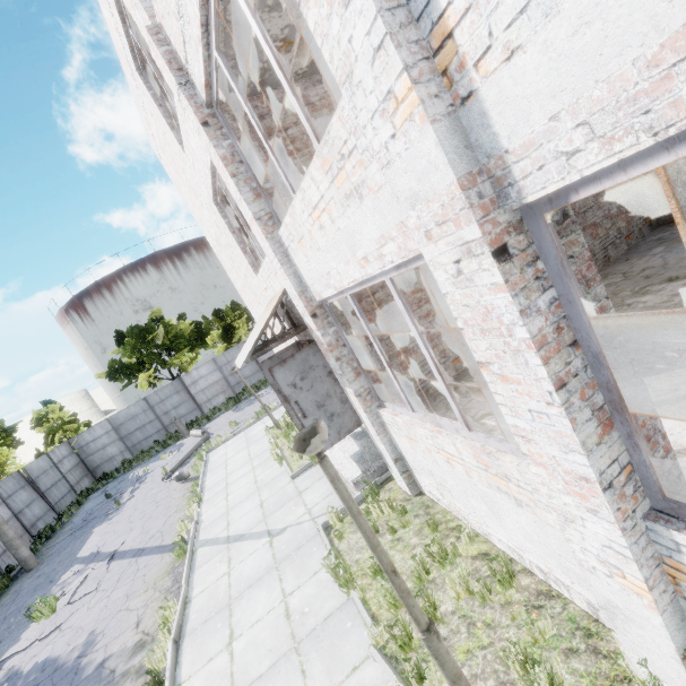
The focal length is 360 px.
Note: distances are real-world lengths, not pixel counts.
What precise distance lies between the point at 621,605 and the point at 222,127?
7.54 metres

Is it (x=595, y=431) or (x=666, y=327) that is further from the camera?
(x=666, y=327)

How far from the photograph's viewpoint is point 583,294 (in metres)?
2.24

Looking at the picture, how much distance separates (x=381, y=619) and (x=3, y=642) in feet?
40.0

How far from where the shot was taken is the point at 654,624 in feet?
8.32

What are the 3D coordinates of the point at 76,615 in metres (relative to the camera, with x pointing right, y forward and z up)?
(-6.96, 9.62, -7.12)

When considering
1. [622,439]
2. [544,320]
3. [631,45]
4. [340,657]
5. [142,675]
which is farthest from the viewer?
[142,675]

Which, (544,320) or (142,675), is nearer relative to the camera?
(544,320)

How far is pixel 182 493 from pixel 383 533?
1091cm

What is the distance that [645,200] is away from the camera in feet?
32.5

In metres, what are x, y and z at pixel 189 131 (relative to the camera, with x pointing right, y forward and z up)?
(-3.21, 7.58, 4.41)

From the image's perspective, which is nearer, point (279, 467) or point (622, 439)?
point (622, 439)

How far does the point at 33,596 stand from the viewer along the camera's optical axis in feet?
41.1

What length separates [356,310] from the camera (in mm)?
5150

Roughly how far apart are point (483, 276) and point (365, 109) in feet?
4.23

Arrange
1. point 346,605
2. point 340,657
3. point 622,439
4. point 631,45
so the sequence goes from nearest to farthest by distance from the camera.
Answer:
point 631,45 → point 622,439 → point 340,657 → point 346,605

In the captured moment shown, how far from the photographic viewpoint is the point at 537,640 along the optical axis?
3.71 metres

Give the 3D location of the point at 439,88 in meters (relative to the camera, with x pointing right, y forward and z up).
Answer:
(0.52, 1.92, 1.36)

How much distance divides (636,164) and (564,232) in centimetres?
71

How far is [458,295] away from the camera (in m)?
2.47

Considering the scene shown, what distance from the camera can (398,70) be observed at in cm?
190

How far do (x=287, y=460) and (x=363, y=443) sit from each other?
15.3 feet

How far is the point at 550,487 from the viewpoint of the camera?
2.74 metres
